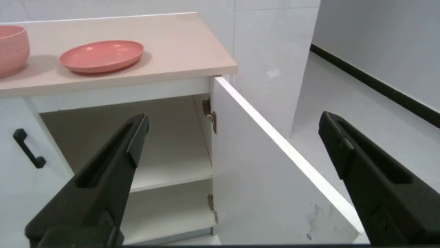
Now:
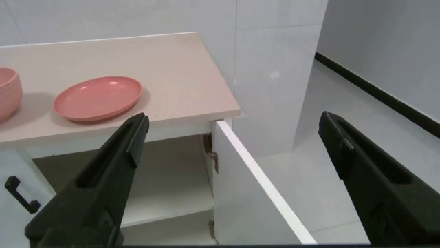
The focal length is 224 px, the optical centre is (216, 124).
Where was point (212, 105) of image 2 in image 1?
[210, 62]
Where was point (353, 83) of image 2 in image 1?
[351, 74]
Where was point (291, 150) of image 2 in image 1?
[289, 136]
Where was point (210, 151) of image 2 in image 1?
[209, 113]
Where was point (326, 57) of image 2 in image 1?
[322, 49]
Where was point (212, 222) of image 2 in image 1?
[210, 195]
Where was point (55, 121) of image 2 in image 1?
[61, 73]
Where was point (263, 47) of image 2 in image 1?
[261, 30]
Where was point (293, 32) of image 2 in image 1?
[290, 16]
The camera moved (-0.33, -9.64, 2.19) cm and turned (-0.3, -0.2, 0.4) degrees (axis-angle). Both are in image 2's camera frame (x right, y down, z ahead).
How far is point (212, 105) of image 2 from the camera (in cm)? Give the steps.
In image 1: (210, 62)
Lens distortion: small
With the camera's turn undone = (210, 62) rotated by (0.3, 0.2, -0.4) degrees = (210, 61)
Disparity in y = 61 − 105 = -44 px
Pixels from centre = 61 − 124 = -63 px
Depth = (focal length × move down − pixels from centre × move ahead) / disparity = (224 × (-9.64) − (-63) × 2.19) / (-44) = (-2159.36 − (-137.97)) / (-44) = -2021.39 / (-44) = 45.9 cm
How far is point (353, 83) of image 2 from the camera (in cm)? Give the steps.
In image 1: (351, 74)
Lens distortion: small
With the camera's turn undone = (351, 74) rotated by (0.3, 0.2, -0.4) degrees = (352, 72)
Disparity in y = 72 − 83 = -11 px
Pixels from centre = 72 − 124 = -52 px
Depth = (focal length × move down − pixels from centre × move ahead) / disparity = (224 × (-9.64) − (-52) × 2.19) / (-11) = (-2159.36 − (-113.88)) / (-11) = -2045.48 / (-11) = 186.0 cm
